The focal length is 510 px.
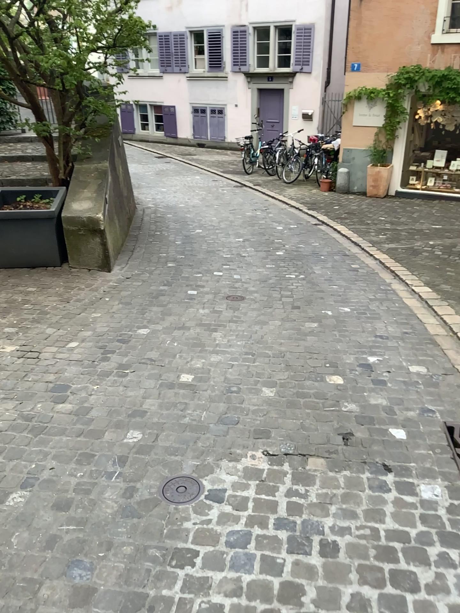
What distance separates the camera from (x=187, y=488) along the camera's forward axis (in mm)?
2154

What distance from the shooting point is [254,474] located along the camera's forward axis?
2.24 m

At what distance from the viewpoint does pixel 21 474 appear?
2248 mm

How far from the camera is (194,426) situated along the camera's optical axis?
2.61 metres

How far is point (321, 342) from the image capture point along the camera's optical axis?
3650 mm

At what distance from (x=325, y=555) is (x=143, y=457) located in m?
0.94

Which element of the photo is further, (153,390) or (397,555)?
(153,390)

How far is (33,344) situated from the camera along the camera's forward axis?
356 centimetres

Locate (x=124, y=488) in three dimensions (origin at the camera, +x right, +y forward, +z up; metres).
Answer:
(-0.45, 2.16, -0.81)

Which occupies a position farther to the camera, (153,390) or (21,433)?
(153,390)

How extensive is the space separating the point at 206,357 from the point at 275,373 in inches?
19.9

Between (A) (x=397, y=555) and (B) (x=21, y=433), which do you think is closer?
(A) (x=397, y=555)

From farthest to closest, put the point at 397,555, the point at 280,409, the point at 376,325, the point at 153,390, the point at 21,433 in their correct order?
the point at 376,325
the point at 153,390
the point at 280,409
the point at 21,433
the point at 397,555

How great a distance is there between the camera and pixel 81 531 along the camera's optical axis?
193 cm

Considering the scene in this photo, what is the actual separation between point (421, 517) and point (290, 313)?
2.37 m

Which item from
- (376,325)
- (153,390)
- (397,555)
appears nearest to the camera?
(397,555)

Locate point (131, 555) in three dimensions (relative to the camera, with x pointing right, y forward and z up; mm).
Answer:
(-350, 1820, -921)

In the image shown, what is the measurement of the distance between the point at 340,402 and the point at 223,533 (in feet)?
3.86

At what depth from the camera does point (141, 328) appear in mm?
3863

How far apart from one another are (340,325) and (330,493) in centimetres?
199

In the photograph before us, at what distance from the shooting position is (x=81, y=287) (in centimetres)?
482

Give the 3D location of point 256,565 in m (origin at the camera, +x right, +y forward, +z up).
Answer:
(0.10, 1.78, -0.93)

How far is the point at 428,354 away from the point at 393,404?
0.81m
